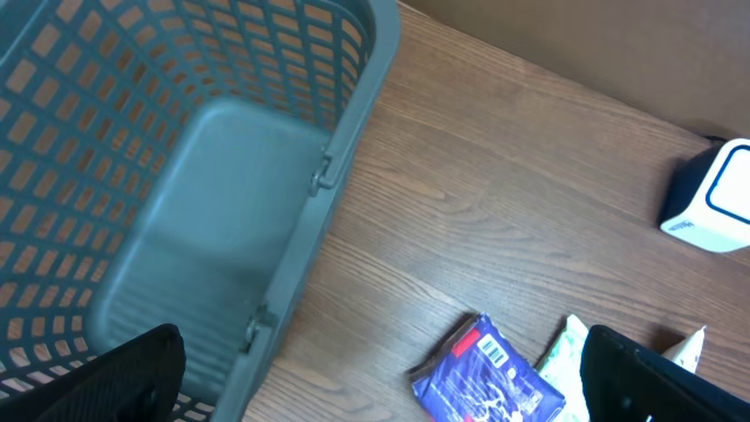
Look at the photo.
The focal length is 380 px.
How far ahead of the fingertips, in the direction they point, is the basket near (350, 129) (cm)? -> 17.1 cm
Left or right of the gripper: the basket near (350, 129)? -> left
